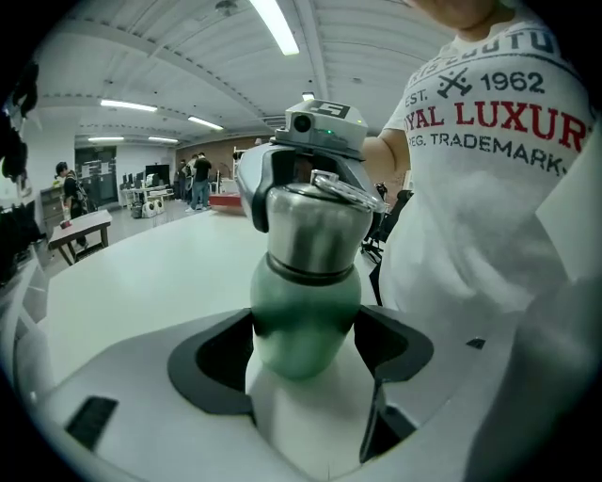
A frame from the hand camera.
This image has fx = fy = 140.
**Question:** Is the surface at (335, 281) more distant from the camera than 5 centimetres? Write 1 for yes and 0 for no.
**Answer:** 1

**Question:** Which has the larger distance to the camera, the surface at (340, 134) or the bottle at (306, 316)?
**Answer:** the surface at (340, 134)

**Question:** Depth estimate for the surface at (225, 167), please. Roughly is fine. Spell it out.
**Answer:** four hundred eighteen centimetres

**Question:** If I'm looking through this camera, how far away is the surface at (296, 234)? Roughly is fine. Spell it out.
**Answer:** seven centimetres

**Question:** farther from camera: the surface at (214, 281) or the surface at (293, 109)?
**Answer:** the surface at (214, 281)

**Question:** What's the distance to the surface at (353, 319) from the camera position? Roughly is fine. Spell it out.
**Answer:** nine centimetres

